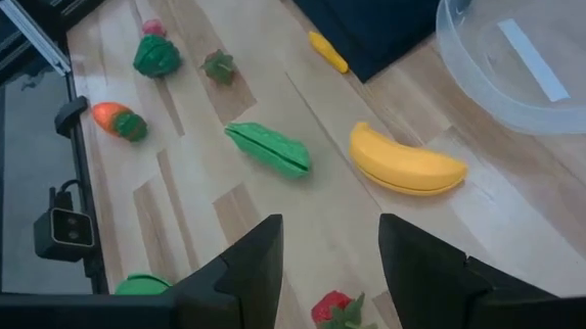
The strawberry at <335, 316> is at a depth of 23 cm.
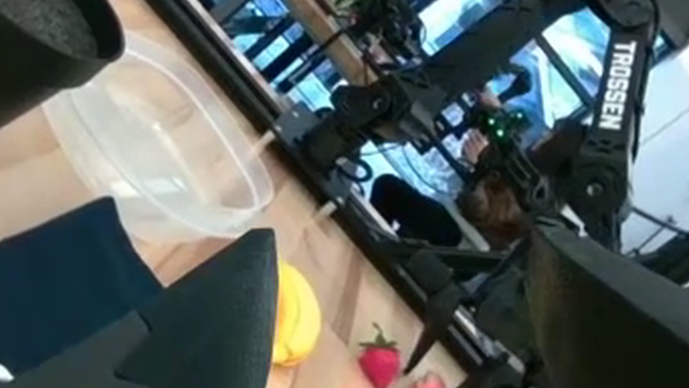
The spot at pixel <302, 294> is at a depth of 49 cm.
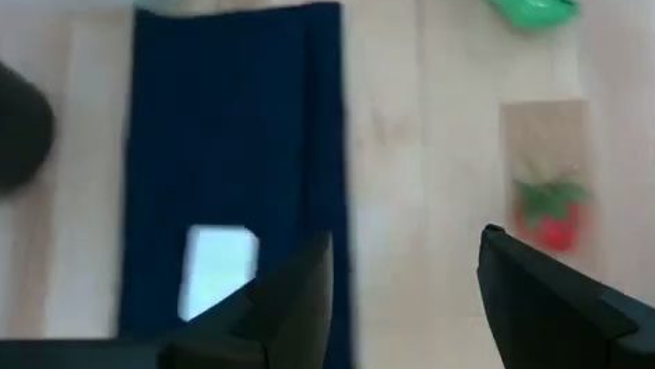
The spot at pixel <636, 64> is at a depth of 24 cm.
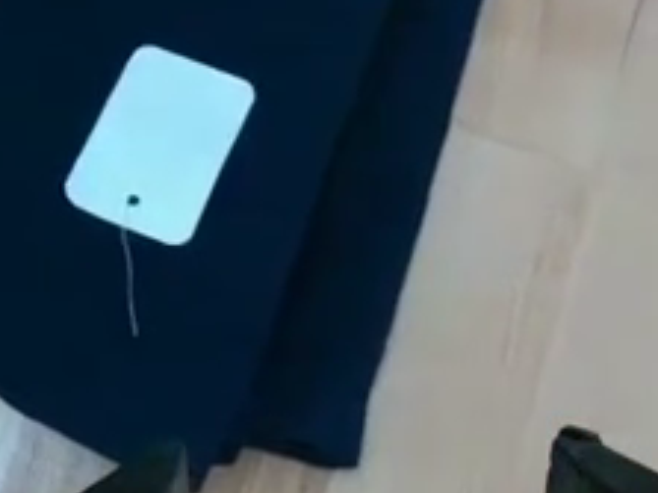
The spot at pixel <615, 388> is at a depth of 25 cm.
